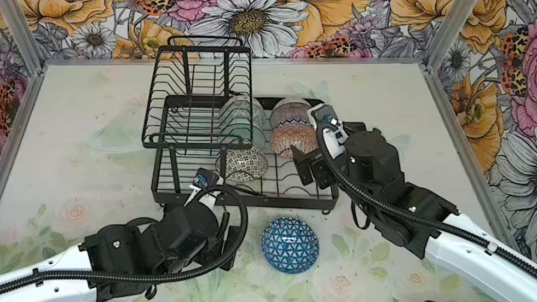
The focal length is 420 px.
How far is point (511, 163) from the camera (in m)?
0.958
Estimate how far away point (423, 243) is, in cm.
53.7
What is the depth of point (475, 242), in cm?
50.4
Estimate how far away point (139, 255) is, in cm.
54.0
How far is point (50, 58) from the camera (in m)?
1.277
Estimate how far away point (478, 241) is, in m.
0.505
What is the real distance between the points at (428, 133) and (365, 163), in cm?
61.3
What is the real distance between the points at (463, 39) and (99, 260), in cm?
109.0
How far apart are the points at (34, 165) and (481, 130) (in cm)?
112.4
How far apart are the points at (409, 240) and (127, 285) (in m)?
0.371
